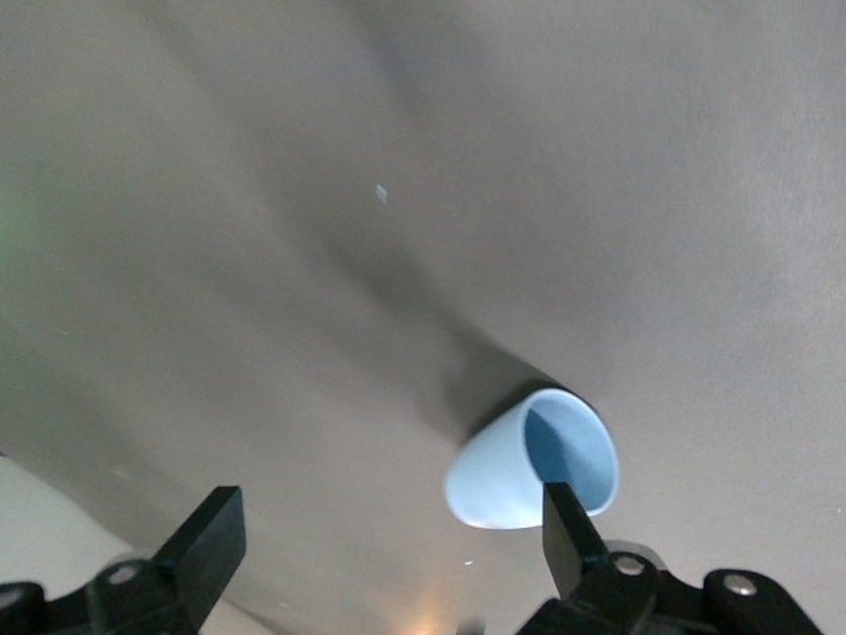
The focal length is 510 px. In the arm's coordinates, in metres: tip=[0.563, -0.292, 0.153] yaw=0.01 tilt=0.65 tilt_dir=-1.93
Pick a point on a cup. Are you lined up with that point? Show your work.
Cup: at (550, 439)
Going straight down, the gripper lands at: (480, 258)
Error right in the image ≈ 0.056 m
Error up in the image ≈ -0.130 m
Image right, in the arm's axes = (cos(yaw), sin(yaw)) = (cos(0.01), sin(0.01)) = (1.000, 0.010)
Image up, in the arm's axes = (-sin(yaw), cos(yaw)) = (-0.010, 1.000)
Move = error right × image right + error up × image up = 0.056 × (1.000, 0.010) + (-0.130) × (-0.010, 1.000) = (0.057, -0.129) m
Target = tip + move = (0.563, -0.292) + (0.057, -0.129) = (0.620, -0.421) m
Length of the move = √(0.057² + (-0.129)²) = 0.141 m
Lined up (within 0.02 m)? 0.141 ≥ 0.02, so no
